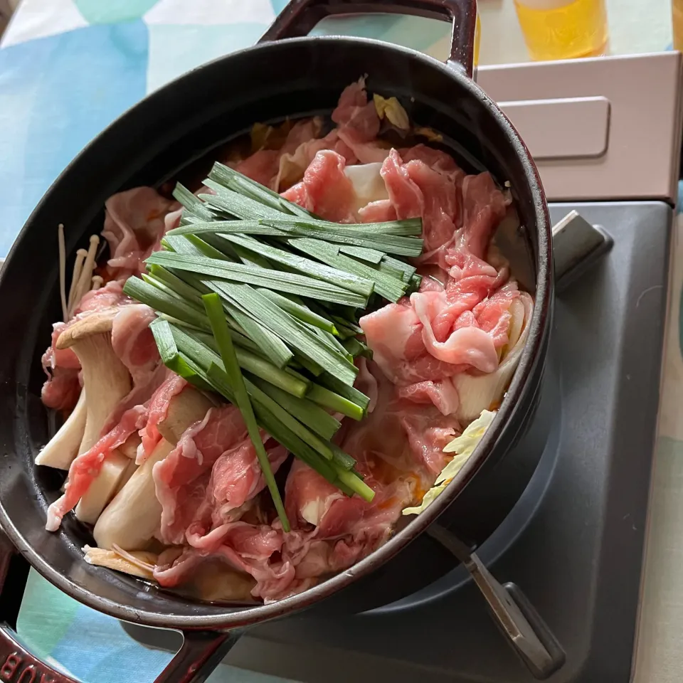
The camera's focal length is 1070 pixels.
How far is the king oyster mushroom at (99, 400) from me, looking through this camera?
42 centimeters
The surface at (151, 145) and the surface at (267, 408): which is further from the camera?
the surface at (151, 145)
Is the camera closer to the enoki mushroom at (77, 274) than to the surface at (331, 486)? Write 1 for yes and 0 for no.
0
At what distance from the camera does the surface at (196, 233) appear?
43 centimeters
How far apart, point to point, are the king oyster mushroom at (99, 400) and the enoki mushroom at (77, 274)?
6 centimeters
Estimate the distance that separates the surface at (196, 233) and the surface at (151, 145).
6 centimeters
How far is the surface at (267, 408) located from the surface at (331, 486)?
4 centimeters
